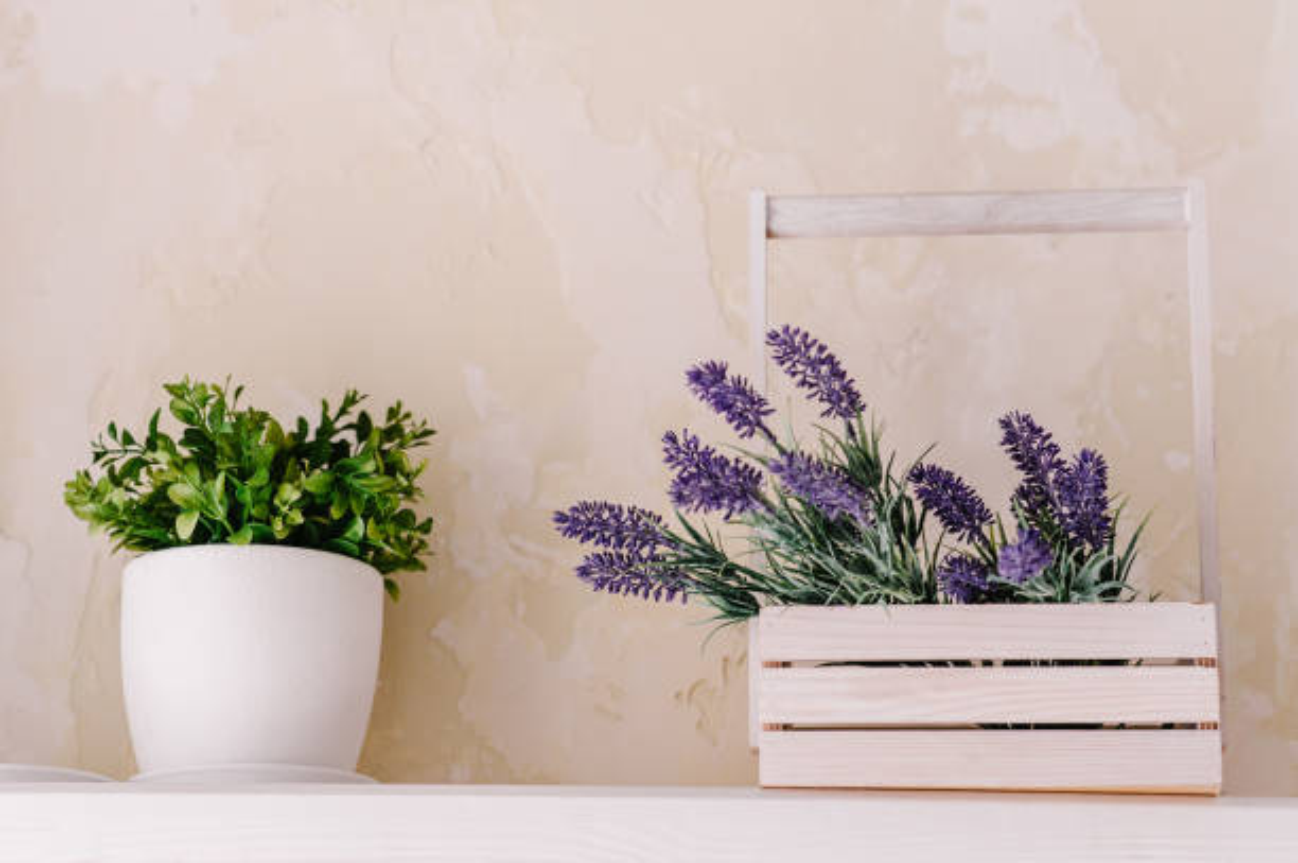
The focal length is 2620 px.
What's the camera's distance to the white ceramic pot?
1) 11.34 meters 2) 1.49 meters 3) 5.77 meters 4) 2.94 meters

2

I want to know how far the spot at pixel <919, 652> is from the camera.
1) 1.33 meters 2) 1.96 meters

1

Taking depth into account, what's the distance between the wooden crate at <987, 696> and the white ceramic pot at <249, 656>?
1) 0.29 meters 2) 0.43 meters 3) 0.98 meters 4) 0.65 meters

2

Checking: how far is the wooden crate from my camera right now?
1) 2.25 meters 2) 0.78 meters 3) 0.46 meters 4) 1.32 meters

4

What is the distance between the camera and the lavender bouquet?
1) 2.04 meters 2) 1.38 meters

2

how far away is the wooden slat at <989, 696> from the camera in this shot
1) 0.68 meters 2) 2.57 meters 3) 1.32 meters 4) 0.35 meters

3

